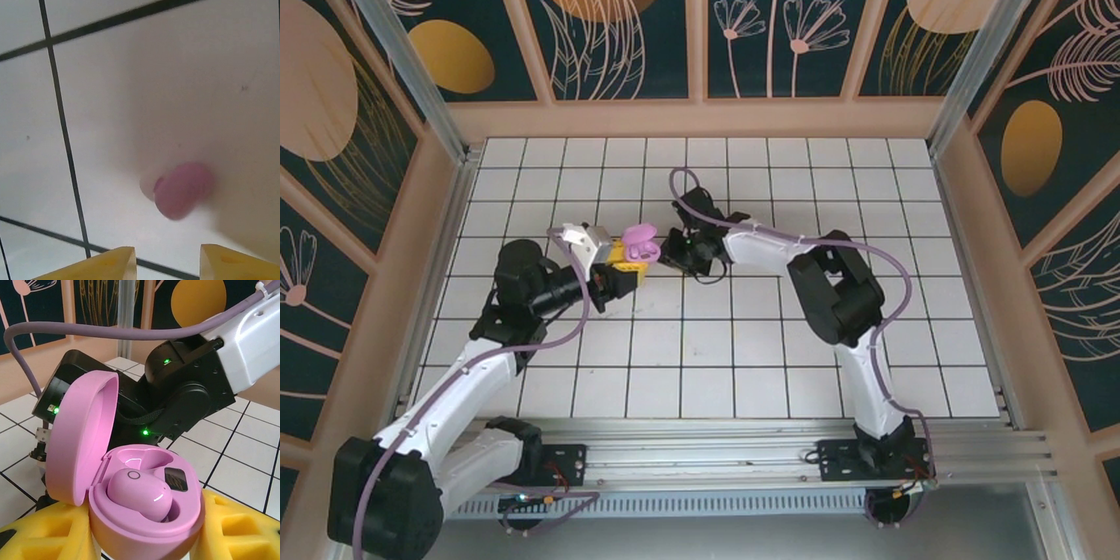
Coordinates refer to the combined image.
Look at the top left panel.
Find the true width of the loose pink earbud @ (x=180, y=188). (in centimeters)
1.5 cm
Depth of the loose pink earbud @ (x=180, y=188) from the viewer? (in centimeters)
9.6 cm
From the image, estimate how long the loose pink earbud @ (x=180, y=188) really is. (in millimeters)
22 mm
